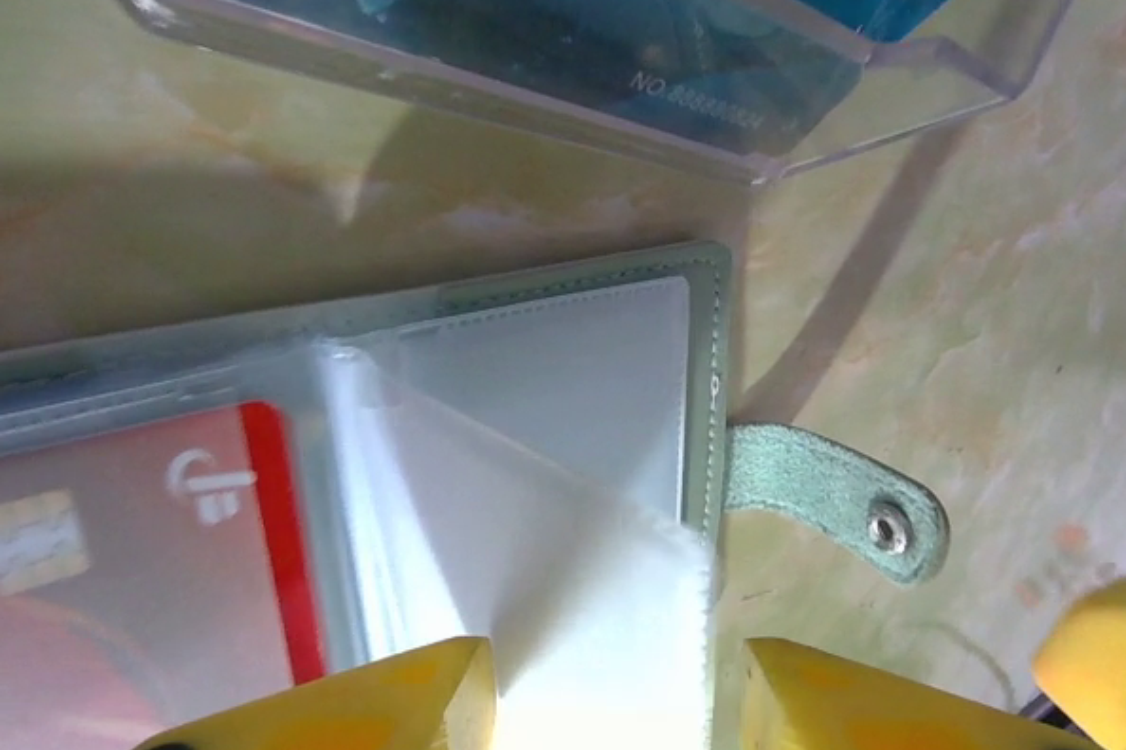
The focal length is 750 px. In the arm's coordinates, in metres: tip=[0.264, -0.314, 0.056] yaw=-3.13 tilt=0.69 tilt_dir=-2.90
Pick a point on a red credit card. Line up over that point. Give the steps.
Red credit card: at (158, 608)
Where the gripper would land: (463, 501)
Error right in the picture: about -0.046 m
Error up in the picture: about 0.005 m (as if seen from straight overhead; perspective puts the point's pixel below the landing spot)
Picture right, in the arm's axes = (cos(yaw), sin(yaw)) = (cos(-3.13), sin(-3.13)) = (-1.000, -0.012)
Picture up, in the arm's axes = (-sin(yaw), cos(yaw)) = (0.012, -1.000)
Move = error right * picture right + error up * picture up = -0.046 * (-1.000, -0.012) + 0.005 * (0.012, -1.000) = (0.046, -0.004) m
New position = tip + move = (0.264, -0.314) + (0.046, -0.004) = (0.310, -0.318) m
Length of the move = sqrt(0.046^2 + (-0.004)^2) = 0.046 m
Lined up before the move (within 0.02 m)? 0.046 >= 0.02, so no
